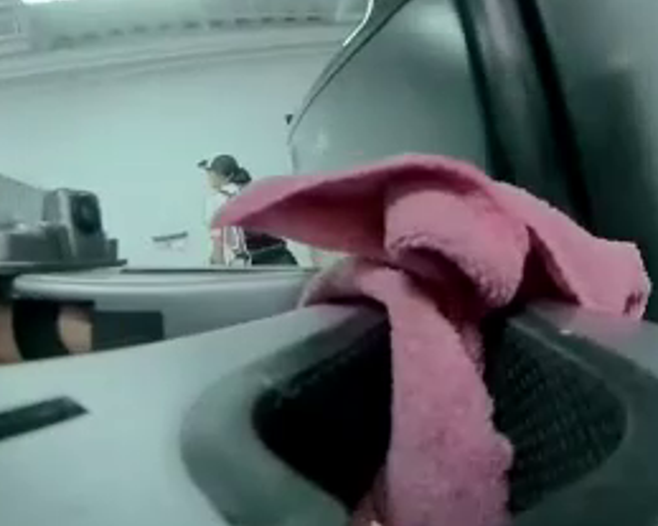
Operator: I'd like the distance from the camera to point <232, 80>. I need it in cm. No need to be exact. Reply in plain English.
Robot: The range from the camera to point <232, 80> is 330 centimetres.
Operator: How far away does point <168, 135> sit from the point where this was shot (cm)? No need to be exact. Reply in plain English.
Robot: The camera sees point <168, 135> at a depth of 329 centimetres.
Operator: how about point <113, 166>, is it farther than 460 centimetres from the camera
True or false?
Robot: false
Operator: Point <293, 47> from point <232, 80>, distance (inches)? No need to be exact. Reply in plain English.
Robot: As the crow flies, point <293, 47> to point <232, 80> is 26 inches.
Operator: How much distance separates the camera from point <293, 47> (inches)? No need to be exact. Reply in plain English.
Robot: Point <293, 47> lies at roughly 132 inches from the camera.
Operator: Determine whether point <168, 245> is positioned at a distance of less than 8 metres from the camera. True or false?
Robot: true
